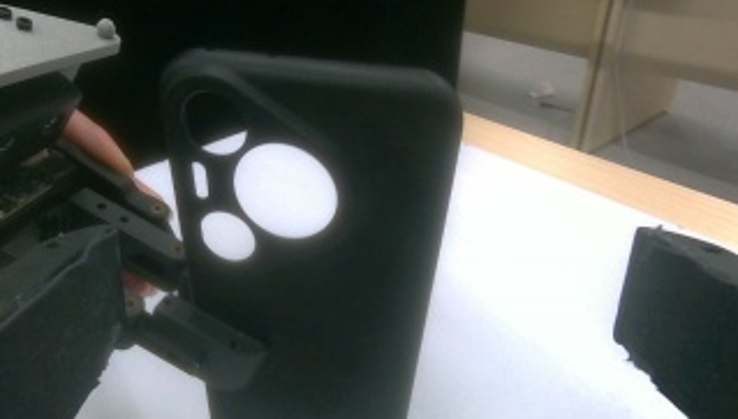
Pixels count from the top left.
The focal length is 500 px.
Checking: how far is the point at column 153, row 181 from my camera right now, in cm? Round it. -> Its depth is about 47 cm.
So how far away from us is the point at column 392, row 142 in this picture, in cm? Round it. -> The depth is 12 cm.
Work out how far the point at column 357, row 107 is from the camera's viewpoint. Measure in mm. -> I'd estimate 115 mm.
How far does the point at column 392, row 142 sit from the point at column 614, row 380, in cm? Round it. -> About 23 cm.
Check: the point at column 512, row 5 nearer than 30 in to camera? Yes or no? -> no
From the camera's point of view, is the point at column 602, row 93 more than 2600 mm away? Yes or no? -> no
